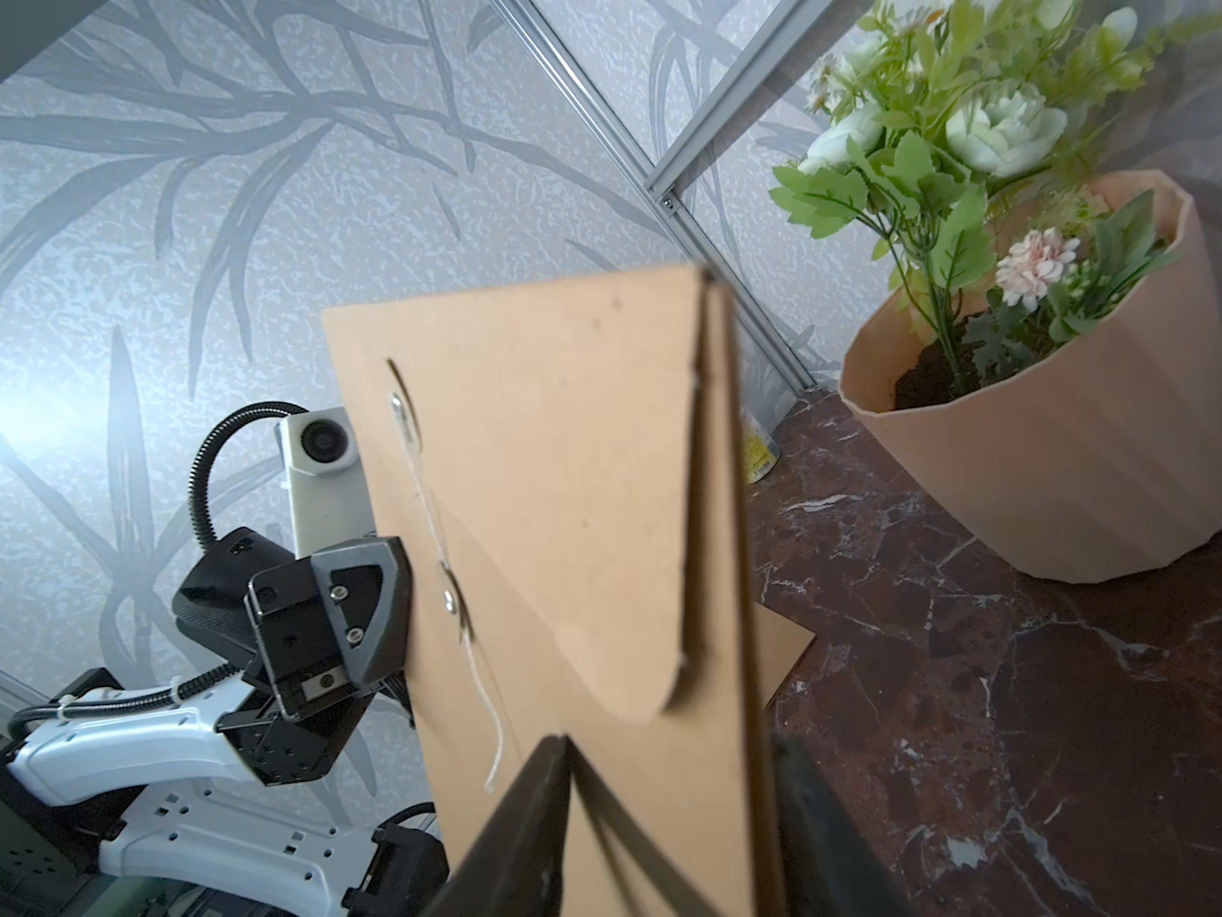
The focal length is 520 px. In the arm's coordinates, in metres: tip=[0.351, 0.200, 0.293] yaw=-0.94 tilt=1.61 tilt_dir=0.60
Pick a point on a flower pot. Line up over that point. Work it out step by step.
Flower pot: at (1079, 463)
Where the gripper would land: (666, 755)
Offset right in the picture ≈ 0.150 m
Offset up in the picture ≈ 0.190 m
Picture right, in the arm's axes = (cos(yaw), sin(yaw)) = (cos(-0.94), sin(-0.94)) = (0.590, -0.808)
Picture up, in the arm's axes = (-sin(yaw), cos(yaw)) = (0.808, 0.590)
Move = offset right · picture right + offset up · picture up = 0.150 · (0.590, -0.808) + 0.190 · (0.808, 0.590) = (0.242, -0.009) m
New position = tip + move = (0.351, 0.200) + (0.242, -0.009) = (0.593, 0.191) m
Distance to move = √(0.242² + (-0.009)²) = 0.242 m
Lined up already (within 0.02 m)? 0.242 ≥ 0.02, so no
